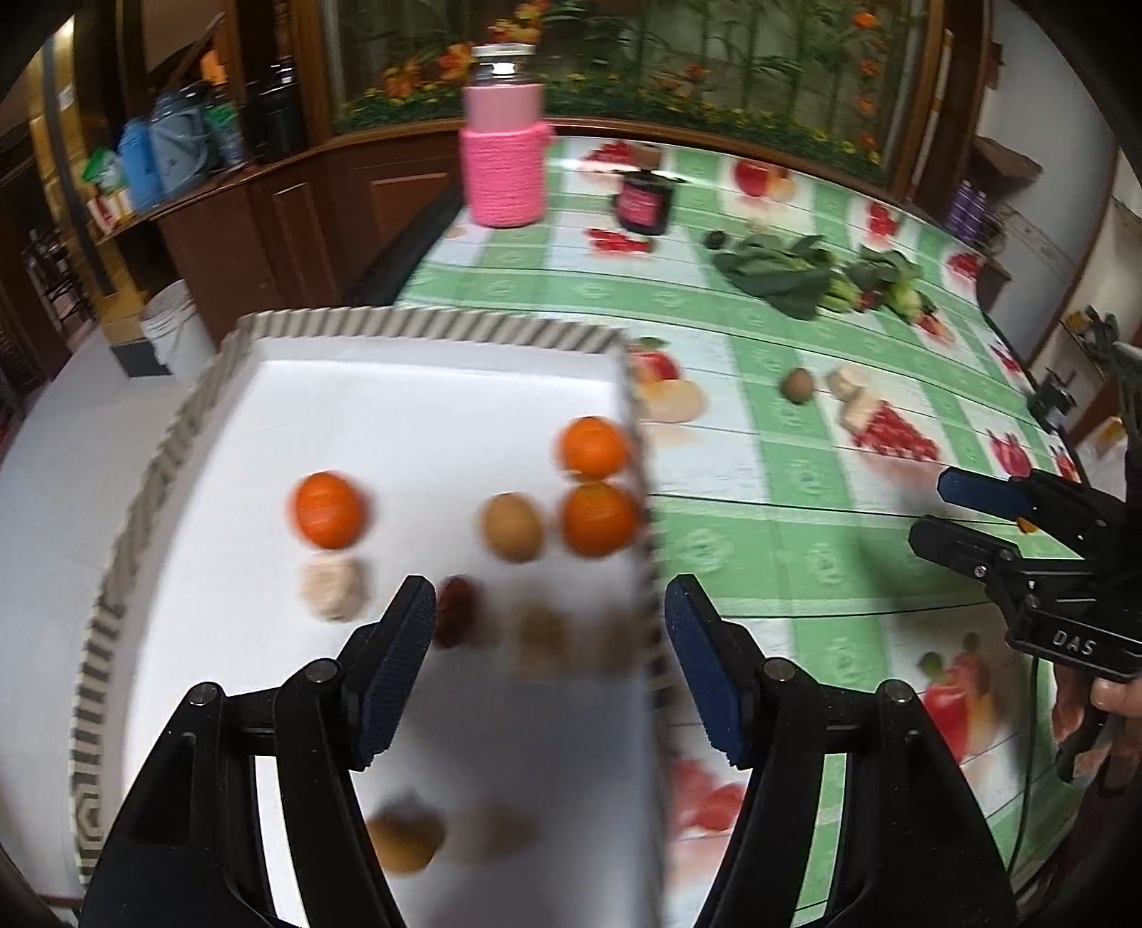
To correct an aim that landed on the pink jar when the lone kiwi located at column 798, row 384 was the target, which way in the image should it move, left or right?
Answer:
Right
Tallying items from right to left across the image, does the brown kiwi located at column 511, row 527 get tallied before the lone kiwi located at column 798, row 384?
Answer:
No
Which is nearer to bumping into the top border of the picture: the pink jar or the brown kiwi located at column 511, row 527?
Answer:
The pink jar
